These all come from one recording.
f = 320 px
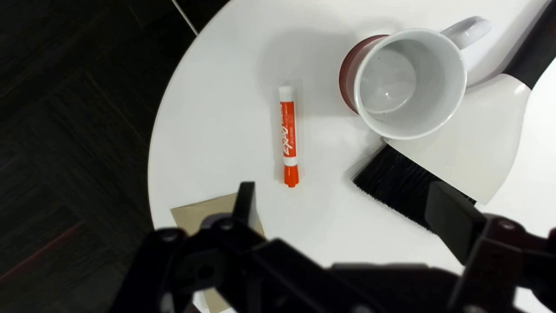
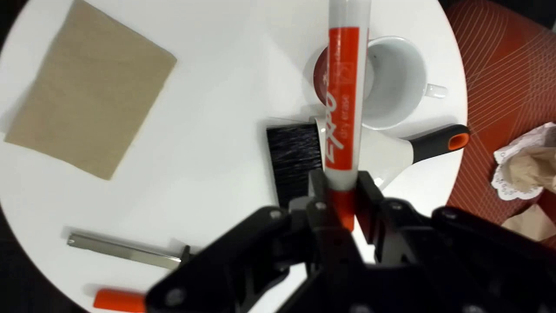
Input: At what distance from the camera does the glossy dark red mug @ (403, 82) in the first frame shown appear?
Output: 358 millimeters
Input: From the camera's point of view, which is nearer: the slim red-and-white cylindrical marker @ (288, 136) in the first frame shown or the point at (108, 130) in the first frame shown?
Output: The slim red-and-white cylindrical marker @ (288, 136) in the first frame shown
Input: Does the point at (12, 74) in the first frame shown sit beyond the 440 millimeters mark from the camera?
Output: Yes
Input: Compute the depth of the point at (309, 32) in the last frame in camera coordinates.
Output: 377 millimeters
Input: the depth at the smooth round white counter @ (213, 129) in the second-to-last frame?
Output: 372 millimeters
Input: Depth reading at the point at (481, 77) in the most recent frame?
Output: 843 millimeters
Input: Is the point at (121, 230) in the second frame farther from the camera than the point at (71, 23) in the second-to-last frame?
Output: No
